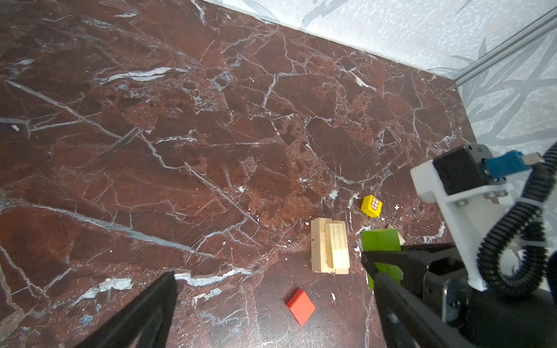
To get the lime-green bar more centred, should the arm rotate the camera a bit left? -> No
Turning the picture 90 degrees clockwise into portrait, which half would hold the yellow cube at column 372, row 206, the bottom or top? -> Bottom
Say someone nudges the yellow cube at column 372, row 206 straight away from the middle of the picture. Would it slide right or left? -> Right
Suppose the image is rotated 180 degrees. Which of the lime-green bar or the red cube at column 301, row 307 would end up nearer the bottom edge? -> The lime-green bar
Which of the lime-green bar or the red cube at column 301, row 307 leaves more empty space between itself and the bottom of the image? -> The lime-green bar
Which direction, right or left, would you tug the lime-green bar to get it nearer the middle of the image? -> Left
